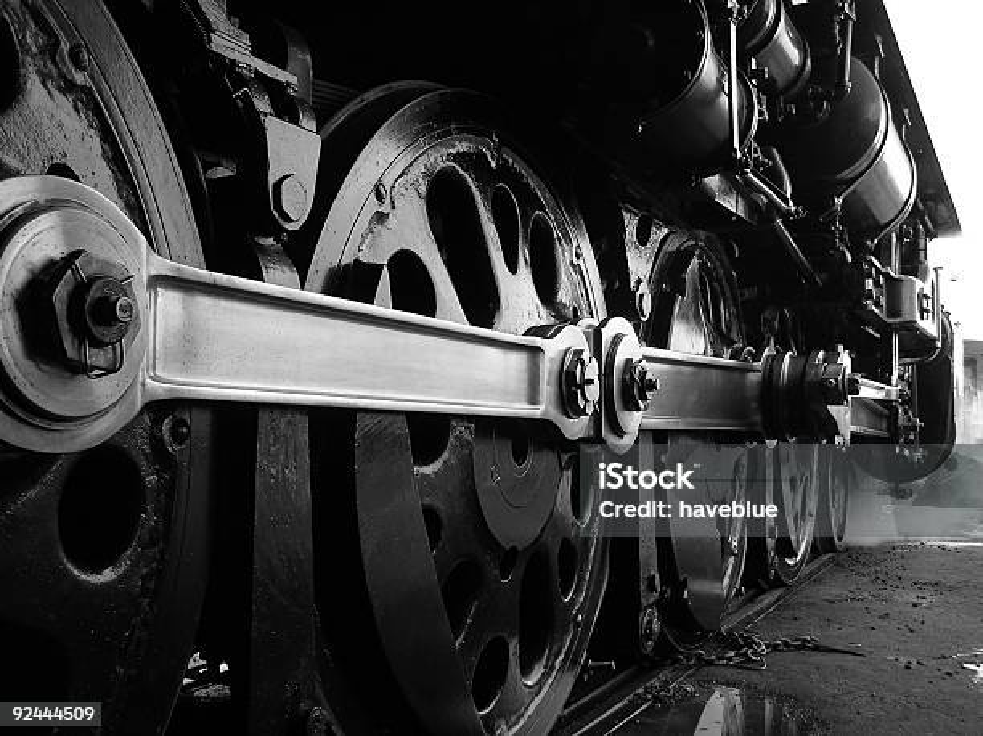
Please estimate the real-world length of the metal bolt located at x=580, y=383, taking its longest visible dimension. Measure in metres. 0.20 metres
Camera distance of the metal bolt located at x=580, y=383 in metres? 4.35 metres
